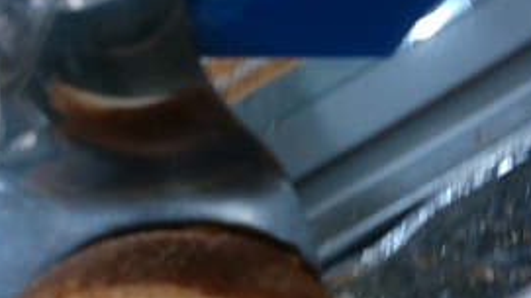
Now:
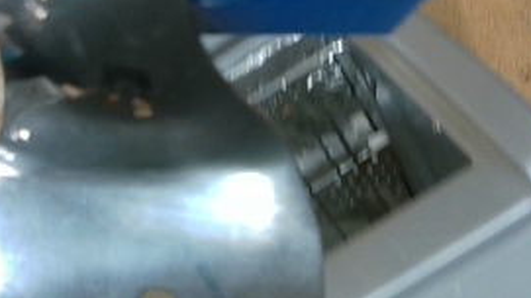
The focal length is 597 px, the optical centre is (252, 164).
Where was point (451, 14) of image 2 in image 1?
out of view
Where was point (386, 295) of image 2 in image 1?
out of view
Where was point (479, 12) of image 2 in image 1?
out of view
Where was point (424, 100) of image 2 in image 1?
out of view
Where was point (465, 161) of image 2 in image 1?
out of view
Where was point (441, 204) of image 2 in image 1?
out of view
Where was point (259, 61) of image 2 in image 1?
out of view
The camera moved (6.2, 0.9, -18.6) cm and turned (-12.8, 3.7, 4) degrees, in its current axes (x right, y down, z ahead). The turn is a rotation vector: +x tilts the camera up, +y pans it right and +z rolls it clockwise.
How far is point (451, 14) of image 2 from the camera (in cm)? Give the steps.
In image 1: out of view, so can't triangulate
Estimated depth: about 43.8 cm
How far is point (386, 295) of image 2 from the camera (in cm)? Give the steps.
In image 1: out of view, so can't triangulate
Estimated depth: about 20.2 cm
